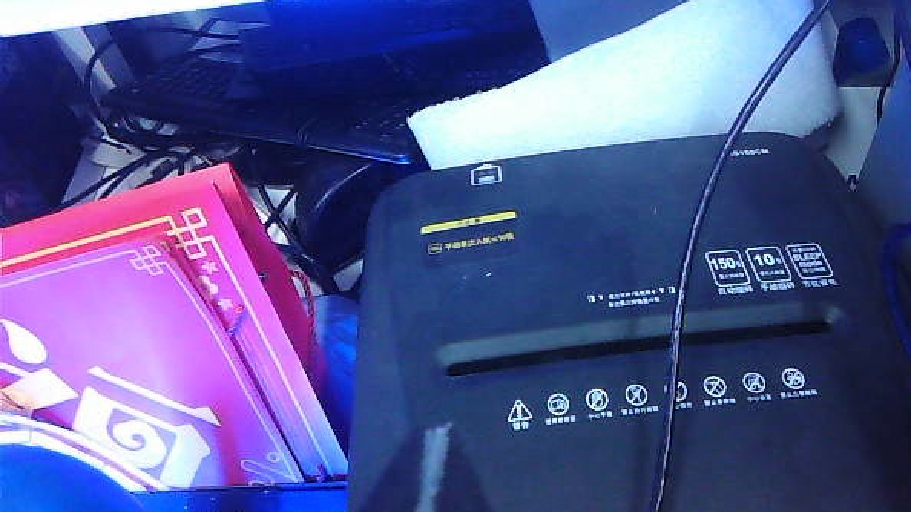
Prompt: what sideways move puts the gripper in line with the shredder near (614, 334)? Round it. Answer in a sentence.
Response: The left/right displacement of the shredder near (614, 334) relative to the tool tip is 7 centimetres to the right.

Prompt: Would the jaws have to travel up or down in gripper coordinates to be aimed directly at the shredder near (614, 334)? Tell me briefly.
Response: It's down in the gripper's frame.

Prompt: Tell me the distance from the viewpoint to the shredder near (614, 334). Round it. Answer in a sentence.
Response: The image puts the shredder near (614, 334) at a depth of 40 centimetres.

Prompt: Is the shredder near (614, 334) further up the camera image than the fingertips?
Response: Yes.

